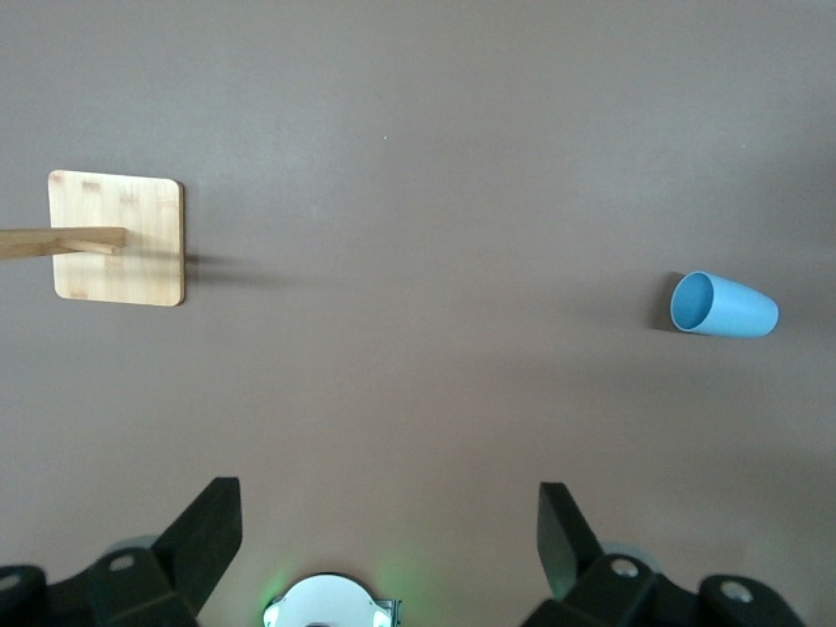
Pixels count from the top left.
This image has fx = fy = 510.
**Question:** Measure the width of the small light-blue cup located at x=709, y=306 from the image. A rough figure will do. Say it as you would aloud.
**Answer:** seven centimetres

**Question:** Find the distance between the small light-blue cup located at x=709, y=306 and the camera. A rough figure will do. Say it as you would aloud.
**Answer:** sixty-three centimetres

